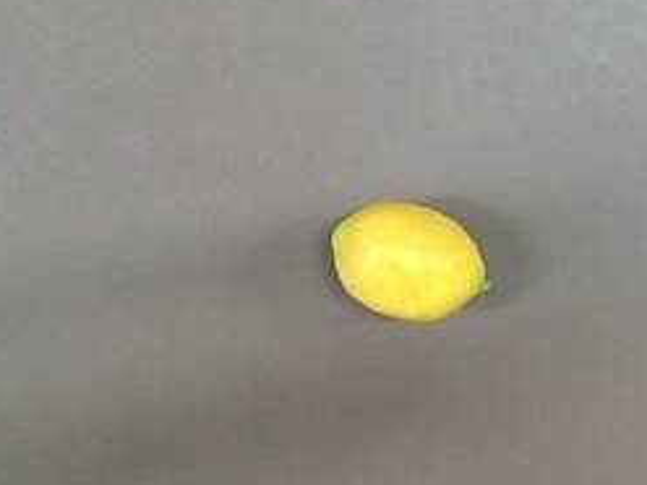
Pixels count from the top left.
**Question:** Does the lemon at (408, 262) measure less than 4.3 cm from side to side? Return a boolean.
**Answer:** False

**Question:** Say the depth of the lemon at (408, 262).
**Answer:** ~21.3 in.

